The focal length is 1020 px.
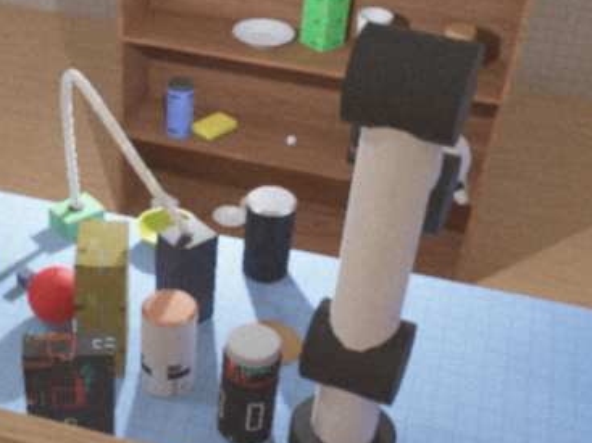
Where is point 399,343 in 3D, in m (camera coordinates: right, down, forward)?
(0.103, 0.124, 1.048)

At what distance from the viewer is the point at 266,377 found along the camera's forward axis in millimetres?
1101

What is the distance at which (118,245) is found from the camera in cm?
116.8

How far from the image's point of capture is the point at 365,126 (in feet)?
3.053

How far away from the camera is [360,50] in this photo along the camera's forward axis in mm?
895

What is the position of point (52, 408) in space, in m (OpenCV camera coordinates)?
(-0.253, 0.195, 1.037)

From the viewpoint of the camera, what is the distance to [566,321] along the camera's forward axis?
1414 millimetres

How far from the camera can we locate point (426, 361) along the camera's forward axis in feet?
4.325

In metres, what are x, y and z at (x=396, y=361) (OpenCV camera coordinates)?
(0.099, 0.141, 1.041)

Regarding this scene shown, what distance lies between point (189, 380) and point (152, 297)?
117 mm

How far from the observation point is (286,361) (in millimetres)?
1284

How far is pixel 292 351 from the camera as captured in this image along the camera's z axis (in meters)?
1.300

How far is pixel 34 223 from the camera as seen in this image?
147.8 centimetres
